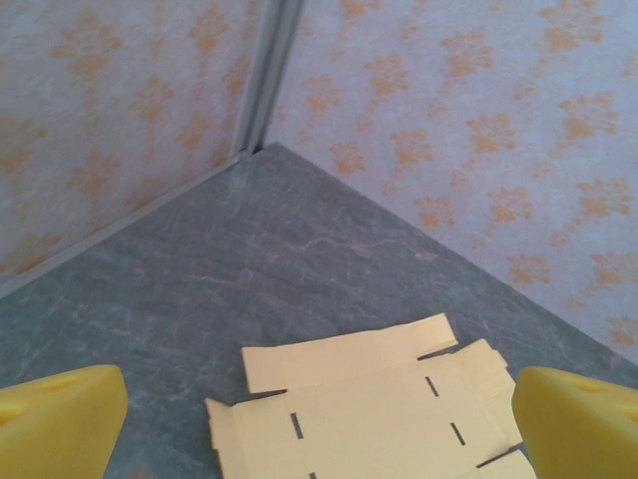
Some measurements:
Input: When the wallpaper near (481, 117) is dragged toward the photo's centre, which side of it trails, left or right?
Output: right
Input: In a sideways sweep starting at the far right edge of the camera view, does the gripper line up with the wallpaper near (481, 117) before or after its current spot?
Output: before
